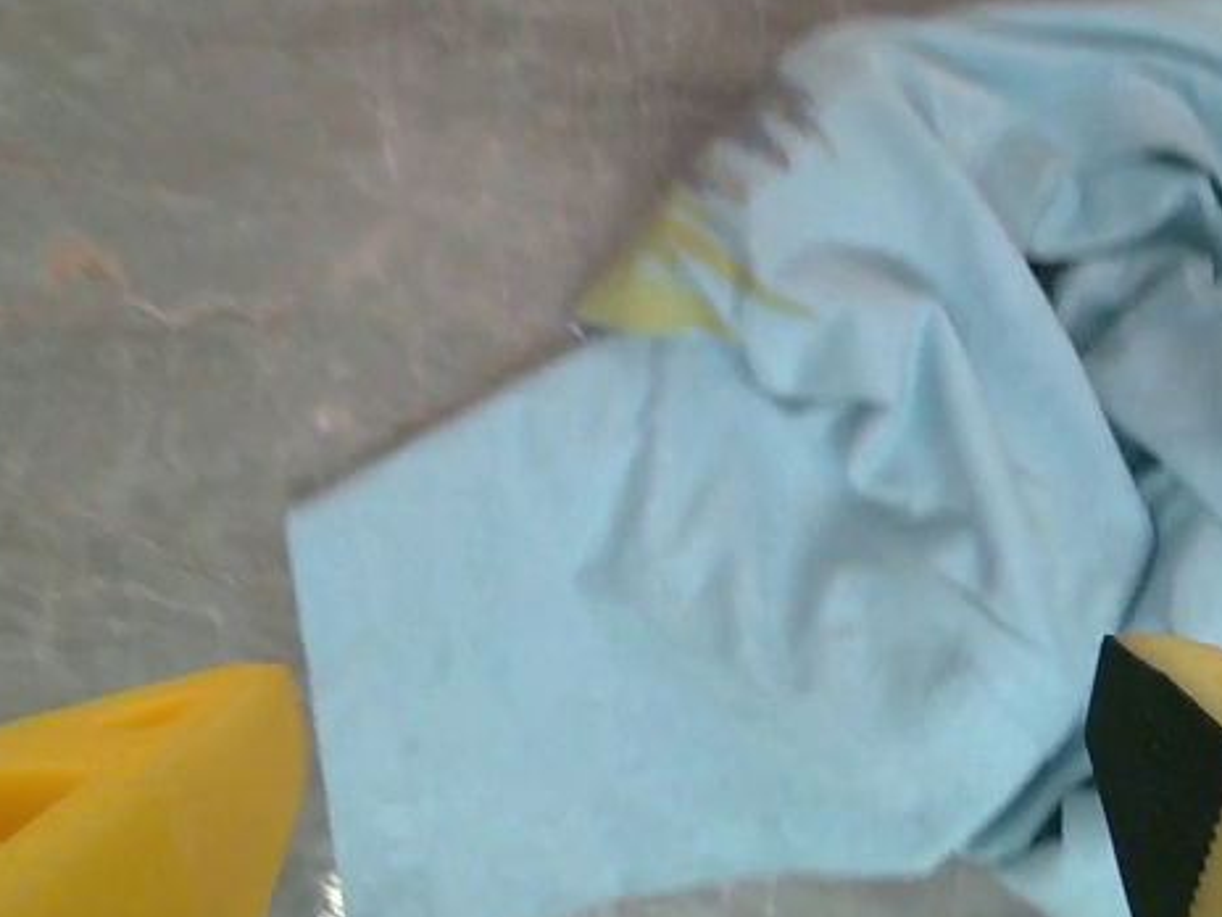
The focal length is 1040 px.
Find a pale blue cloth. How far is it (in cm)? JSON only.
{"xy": [1128, 306], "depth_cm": 28.3}
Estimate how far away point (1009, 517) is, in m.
0.244
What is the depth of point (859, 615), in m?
0.255
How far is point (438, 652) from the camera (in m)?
0.282
